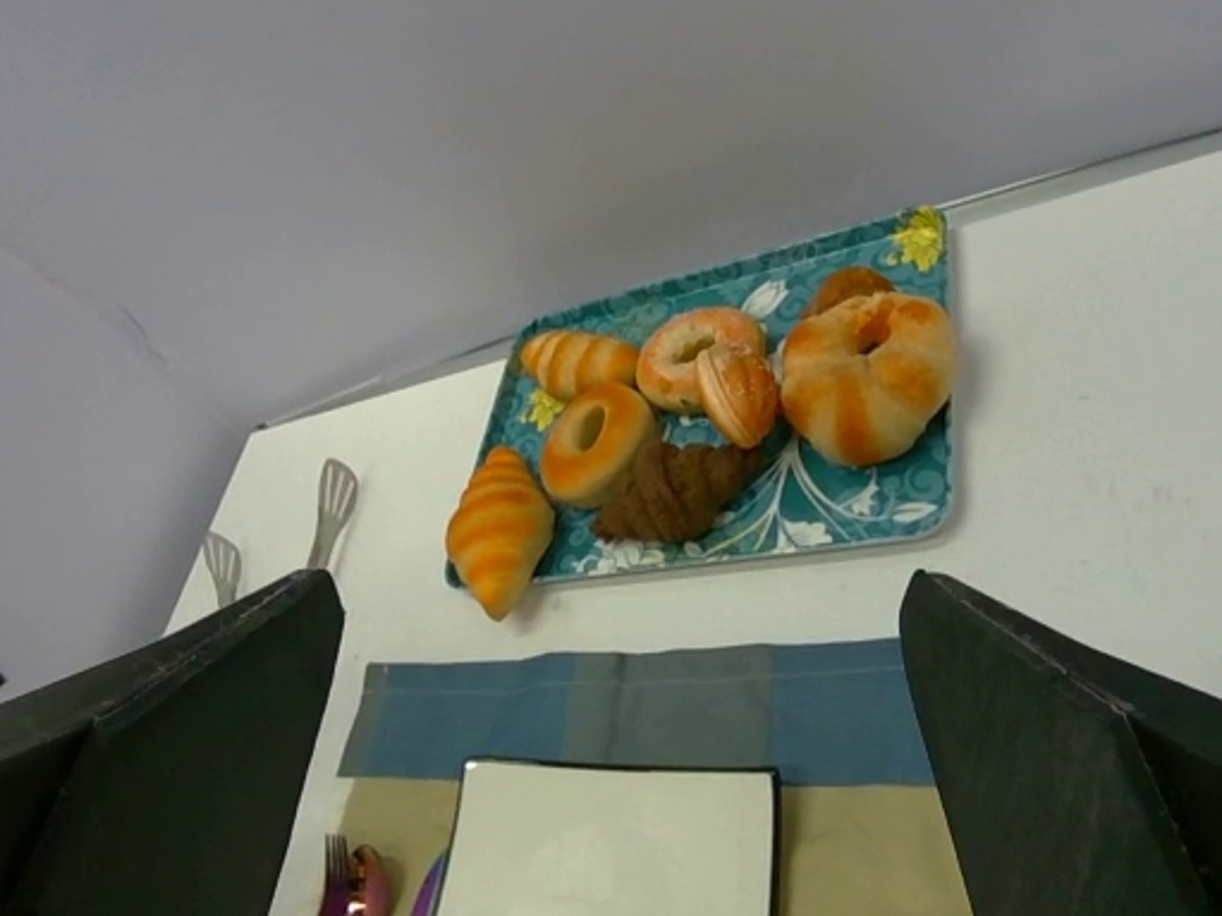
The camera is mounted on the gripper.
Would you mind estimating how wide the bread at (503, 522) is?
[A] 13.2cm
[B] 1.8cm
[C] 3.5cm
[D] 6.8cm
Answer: [D] 6.8cm
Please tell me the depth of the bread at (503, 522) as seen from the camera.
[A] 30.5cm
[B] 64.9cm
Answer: [B] 64.9cm
